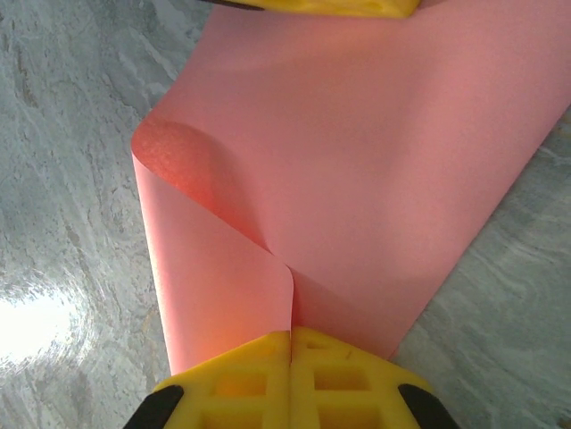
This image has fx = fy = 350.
Checking: how far is the paper at (375, 161) from pixel (126, 323)? Measure in cm. Roughly is fine.
11
Give me the range from the camera to the paper at (375, 161). Measure in cm. Roughly is fine.
9
Of the two, pixel (515, 189) and pixel (106, 71), which one is farther back?
pixel (106, 71)
Would you say pixel (553, 344) is behind pixel (169, 176), depth-wise, from the camera's view? (yes/no)
No.
Order pixel (18, 44) and pixel (129, 299) by distance to the camera: which is closest?
pixel (129, 299)
Checking: how far is pixel (126, 323) from my camera right now? Measure in cm. Roughly is fine.
13
Measure the straight-line distance from pixel (553, 344) to pixel (18, 44). Measure in cm. Roughly is fine.
23
If I drew a straight line from pixel (169, 176) to pixel (129, 299), how long would it be? Measure in cm. Roughly is fine.
5
